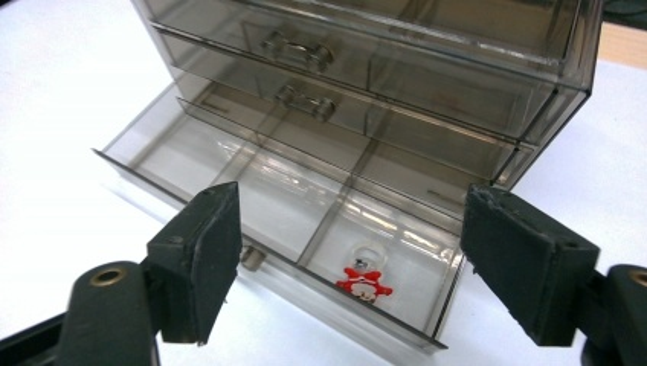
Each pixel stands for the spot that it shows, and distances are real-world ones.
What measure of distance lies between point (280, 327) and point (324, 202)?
0.077 m

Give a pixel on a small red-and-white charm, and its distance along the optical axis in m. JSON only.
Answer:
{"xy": [365, 281], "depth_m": 0.162}

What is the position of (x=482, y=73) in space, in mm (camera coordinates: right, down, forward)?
(62, -42, 127)

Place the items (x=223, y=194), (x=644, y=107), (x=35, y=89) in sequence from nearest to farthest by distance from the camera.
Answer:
1. (x=223, y=194)
2. (x=644, y=107)
3. (x=35, y=89)

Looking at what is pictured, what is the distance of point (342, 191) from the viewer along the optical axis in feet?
0.695

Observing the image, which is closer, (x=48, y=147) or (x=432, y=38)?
(x=432, y=38)

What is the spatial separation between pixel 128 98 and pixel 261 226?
17.3 centimetres

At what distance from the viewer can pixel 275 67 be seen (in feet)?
0.595

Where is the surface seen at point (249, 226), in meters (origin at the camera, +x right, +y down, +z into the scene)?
(-0.045, 0.027, 0.205)

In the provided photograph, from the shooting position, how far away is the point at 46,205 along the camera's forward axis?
221mm

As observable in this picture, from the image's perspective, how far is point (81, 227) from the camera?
21.0cm

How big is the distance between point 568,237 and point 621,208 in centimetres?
18.3

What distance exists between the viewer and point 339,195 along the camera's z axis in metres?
0.210

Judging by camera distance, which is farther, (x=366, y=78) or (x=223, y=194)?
(x=366, y=78)

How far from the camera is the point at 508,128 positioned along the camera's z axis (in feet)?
0.458

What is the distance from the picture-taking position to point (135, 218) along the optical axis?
0.212 m

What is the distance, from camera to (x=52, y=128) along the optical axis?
0.852 ft

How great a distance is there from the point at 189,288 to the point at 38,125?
0.290 meters
